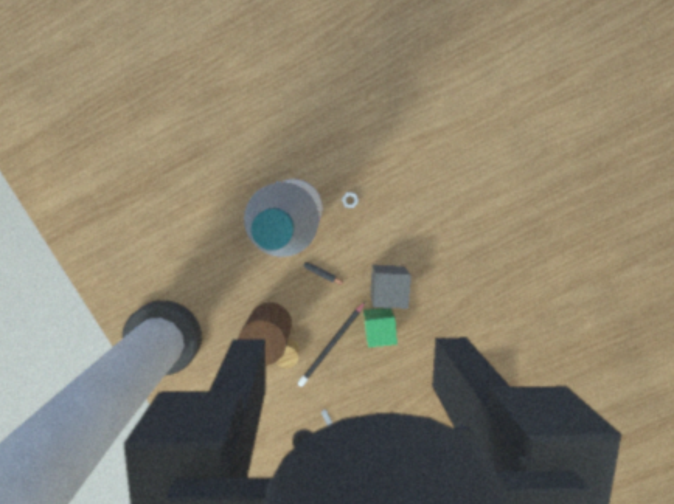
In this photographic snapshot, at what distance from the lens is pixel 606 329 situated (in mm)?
466

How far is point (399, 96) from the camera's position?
0.405 meters

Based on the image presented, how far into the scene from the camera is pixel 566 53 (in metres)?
0.398

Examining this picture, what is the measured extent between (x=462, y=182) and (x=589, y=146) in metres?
0.141

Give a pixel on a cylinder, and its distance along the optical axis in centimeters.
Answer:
[270, 327], 40.1 centimeters

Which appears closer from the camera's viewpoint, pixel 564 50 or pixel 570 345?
pixel 564 50

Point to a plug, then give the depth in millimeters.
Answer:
(322, 273), 438 millimeters

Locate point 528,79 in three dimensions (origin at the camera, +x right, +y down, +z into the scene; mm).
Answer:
(203, -184, 403)

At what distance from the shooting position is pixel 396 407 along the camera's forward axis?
1.596 feet

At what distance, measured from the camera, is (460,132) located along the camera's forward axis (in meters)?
0.414

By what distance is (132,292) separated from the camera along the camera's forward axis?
45.0cm

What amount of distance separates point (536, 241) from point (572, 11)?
0.241m

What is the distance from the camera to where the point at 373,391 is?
482 mm

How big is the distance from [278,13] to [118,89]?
0.191 metres

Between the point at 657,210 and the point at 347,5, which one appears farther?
the point at 657,210

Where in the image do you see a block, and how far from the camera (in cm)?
[379, 327], 42.7 cm

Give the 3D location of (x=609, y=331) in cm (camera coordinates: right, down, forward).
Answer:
(32.5, 9.4, 46.7)

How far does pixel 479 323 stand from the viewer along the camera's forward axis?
463 mm

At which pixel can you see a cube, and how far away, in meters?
(390, 286), 0.412 meters

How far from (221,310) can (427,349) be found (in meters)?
0.255

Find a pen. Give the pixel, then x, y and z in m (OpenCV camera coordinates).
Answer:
(331,345), at (-0.007, 0.111, 0.459)

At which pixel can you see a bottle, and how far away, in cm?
[278,222], 26.8 cm
